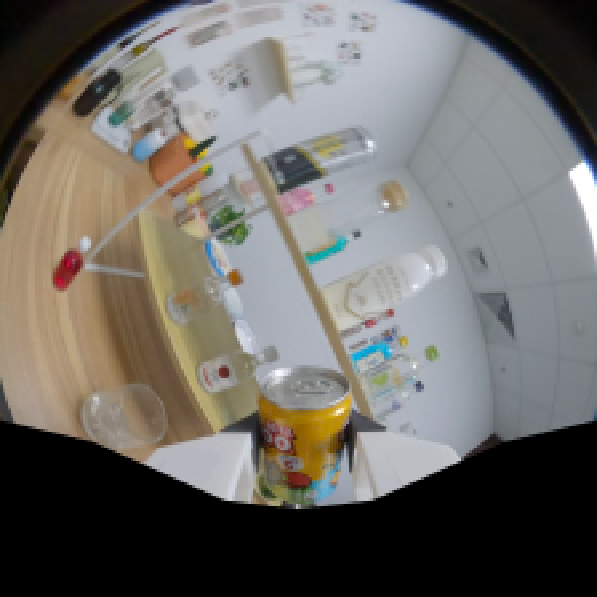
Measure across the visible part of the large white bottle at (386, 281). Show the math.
True size ≈ 4.7 cm
Opposite edges: (376, 261), (396, 302)
Size in the image = √((396 - 376)² + (302 - 261)²) = 46 px
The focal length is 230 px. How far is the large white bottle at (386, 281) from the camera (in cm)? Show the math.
Distance from the camera = focal length · true size / size in the image = 230 · 4.7 / 46 = 23.5 cm
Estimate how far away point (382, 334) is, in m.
1.994
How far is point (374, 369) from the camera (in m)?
0.235
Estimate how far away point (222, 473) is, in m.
0.061
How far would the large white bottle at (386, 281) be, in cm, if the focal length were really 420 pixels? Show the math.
Distance from the camera = focal length · true size / size in the image = 420 · 4.7 / 46 = 42.9 cm
